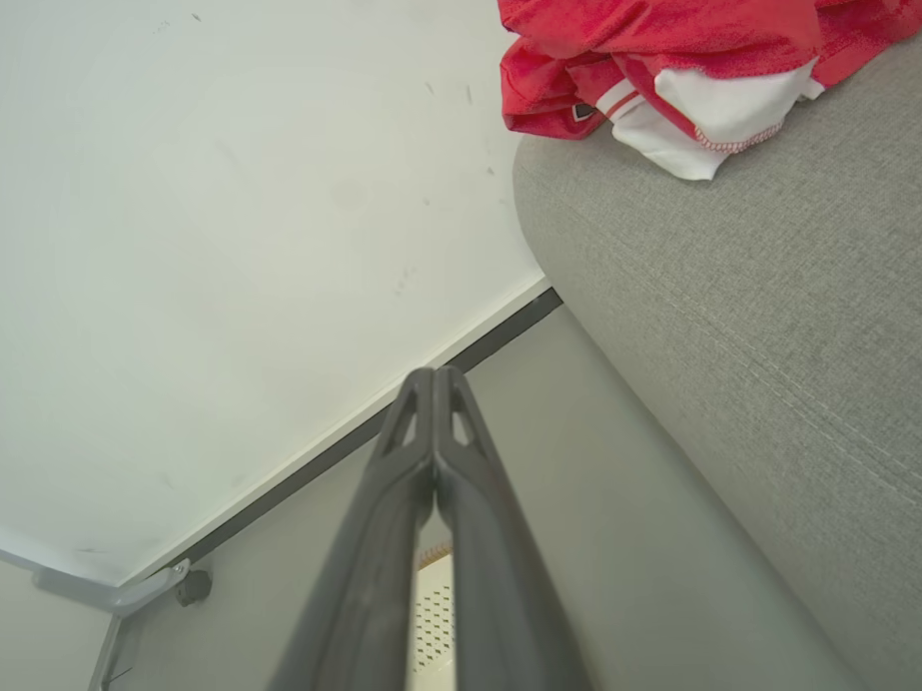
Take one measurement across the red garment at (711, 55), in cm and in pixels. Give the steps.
Actual span: about 20.7 cm
Edges: (504, 55), (873, 55)
Span in pixels = 873 - 504 = 369 px
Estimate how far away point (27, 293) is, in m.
0.60
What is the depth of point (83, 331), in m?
0.65
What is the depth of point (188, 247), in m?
0.61
